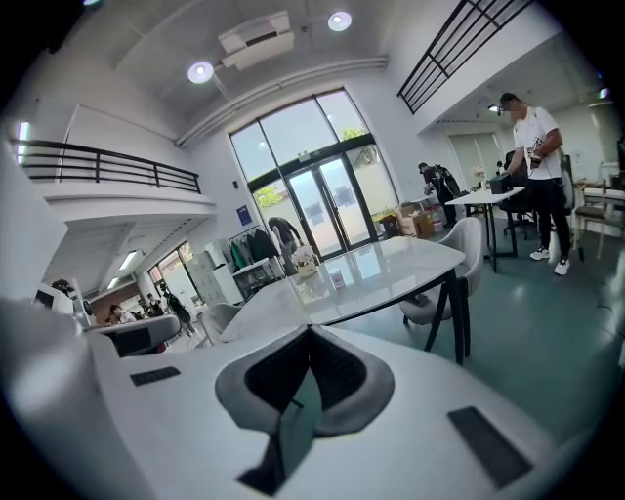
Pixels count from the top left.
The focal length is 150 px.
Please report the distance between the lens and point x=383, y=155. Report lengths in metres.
3.107 metres

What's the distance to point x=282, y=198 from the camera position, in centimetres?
355.6 centimetres

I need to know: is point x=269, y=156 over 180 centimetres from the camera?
Yep

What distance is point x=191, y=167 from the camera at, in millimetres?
3018 millimetres

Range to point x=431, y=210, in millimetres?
2521 millimetres

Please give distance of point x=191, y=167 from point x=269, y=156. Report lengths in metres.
2.195 metres

